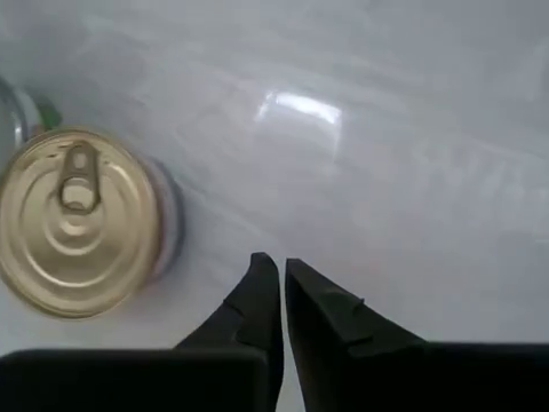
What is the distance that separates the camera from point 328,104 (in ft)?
0.638

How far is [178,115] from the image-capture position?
0.201 meters

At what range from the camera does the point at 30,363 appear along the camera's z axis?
3.3cm

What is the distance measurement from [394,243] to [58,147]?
168mm

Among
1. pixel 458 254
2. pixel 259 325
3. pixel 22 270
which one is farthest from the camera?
pixel 458 254

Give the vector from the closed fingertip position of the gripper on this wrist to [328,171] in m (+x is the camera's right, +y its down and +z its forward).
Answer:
(0.026, -0.037, 0.084)

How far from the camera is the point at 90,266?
161mm

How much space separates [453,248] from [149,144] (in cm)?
16.8

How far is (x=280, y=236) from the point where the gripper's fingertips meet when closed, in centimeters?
8.6

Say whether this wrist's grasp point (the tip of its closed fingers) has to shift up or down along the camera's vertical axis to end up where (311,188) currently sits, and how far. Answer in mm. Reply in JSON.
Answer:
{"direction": "up", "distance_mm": 28}

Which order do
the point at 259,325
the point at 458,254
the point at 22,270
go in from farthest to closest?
1. the point at 458,254
2. the point at 22,270
3. the point at 259,325

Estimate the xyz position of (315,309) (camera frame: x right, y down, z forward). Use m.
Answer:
(0.008, 0.021, 0.074)

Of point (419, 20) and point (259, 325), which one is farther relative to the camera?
point (419, 20)

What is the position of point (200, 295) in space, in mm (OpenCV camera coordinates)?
(-40, 49, 198)

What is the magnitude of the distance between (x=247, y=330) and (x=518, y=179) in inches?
6.94

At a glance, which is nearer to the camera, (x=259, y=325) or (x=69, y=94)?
(x=259, y=325)

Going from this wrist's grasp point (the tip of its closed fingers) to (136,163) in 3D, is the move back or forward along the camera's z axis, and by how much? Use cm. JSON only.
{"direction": "forward", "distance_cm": 5.4}

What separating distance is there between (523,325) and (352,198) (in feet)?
0.328

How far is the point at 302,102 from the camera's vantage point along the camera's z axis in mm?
196

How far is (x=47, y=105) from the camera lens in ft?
0.683

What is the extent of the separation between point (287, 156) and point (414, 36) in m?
0.087

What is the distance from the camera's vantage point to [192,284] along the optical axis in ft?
0.652

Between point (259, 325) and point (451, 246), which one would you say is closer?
point (259, 325)

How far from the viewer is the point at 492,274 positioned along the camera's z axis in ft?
0.611

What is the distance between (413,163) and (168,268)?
0.140 metres

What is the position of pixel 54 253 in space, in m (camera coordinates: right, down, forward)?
(-0.102, 0.022, 0.163)

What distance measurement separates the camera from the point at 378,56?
193mm
